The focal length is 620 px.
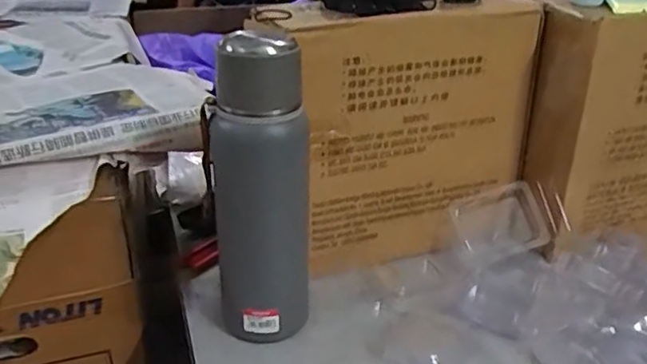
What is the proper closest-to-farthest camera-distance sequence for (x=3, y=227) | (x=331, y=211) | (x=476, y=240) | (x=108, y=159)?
(x=3, y=227) < (x=108, y=159) < (x=331, y=211) < (x=476, y=240)

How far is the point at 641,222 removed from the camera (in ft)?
2.420

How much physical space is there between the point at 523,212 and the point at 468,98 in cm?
17.6

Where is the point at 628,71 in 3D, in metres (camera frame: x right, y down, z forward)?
(0.306, -0.111, 0.622)

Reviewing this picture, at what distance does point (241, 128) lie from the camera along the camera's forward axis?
495mm

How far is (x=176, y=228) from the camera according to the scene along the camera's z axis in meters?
0.770

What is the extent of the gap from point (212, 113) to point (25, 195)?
0.191 meters

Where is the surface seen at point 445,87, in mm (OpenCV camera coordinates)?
(125, -97, 635)

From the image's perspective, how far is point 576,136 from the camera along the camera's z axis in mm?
635

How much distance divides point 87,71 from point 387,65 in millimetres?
465

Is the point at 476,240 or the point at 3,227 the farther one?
the point at 476,240

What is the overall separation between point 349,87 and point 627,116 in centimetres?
30.1

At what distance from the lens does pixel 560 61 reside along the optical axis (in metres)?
0.635

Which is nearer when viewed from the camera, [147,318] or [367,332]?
[367,332]

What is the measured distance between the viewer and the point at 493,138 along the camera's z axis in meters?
0.683

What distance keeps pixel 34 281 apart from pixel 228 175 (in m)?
0.257

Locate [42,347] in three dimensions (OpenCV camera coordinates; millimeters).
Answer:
(-309, 182, 681)

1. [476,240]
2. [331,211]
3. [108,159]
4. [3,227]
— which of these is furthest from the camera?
[476,240]

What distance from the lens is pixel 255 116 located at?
0.482m

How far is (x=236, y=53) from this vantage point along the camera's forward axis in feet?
1.530

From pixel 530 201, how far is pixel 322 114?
0.282m

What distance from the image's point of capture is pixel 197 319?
609 mm
